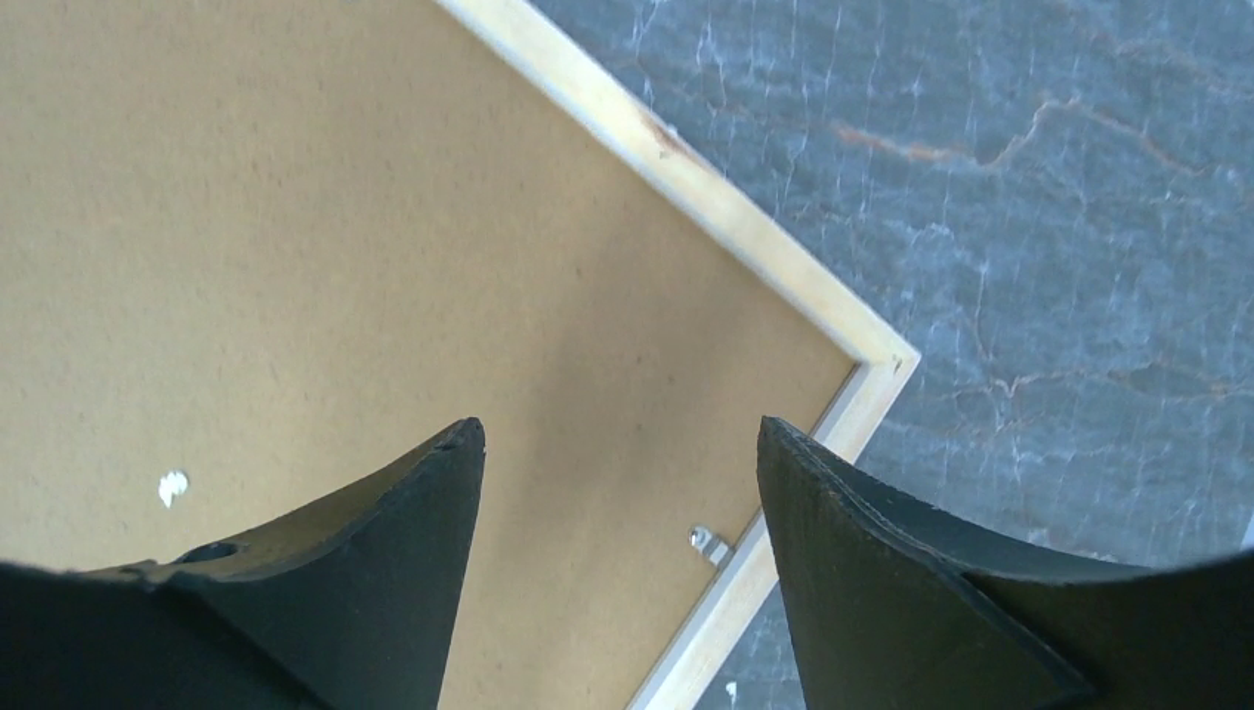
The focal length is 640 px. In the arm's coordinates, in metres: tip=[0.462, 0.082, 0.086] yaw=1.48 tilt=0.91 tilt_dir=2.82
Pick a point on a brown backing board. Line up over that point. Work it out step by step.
Brown backing board: pixel (337, 255)
Where the gripper would land: (560, 404)
Gap right in the image: about -0.071 m
Gap up in the image: about 0.049 m
Image right, in the arm's axes = (cos(yaw), sin(yaw)) = (cos(1.48), sin(1.48)) = (0.091, 0.996)
Image up, in the arm's axes = (-sin(yaw), cos(yaw)) = (-0.996, 0.091)
Move = gap right * image right + gap up * image up = -0.071 * (0.091, 0.996) + 0.049 * (-0.996, 0.091) = (-0.055, -0.066) m
New position = tip + move = (0.462, 0.082) + (-0.055, -0.066) = (0.407, 0.016) m
Distance to move = sqrt((-0.055)^2 + (-0.066)^2) = 0.086 m
Lined up before the move (within 0.02 m)? 0.086 >= 0.02, so no
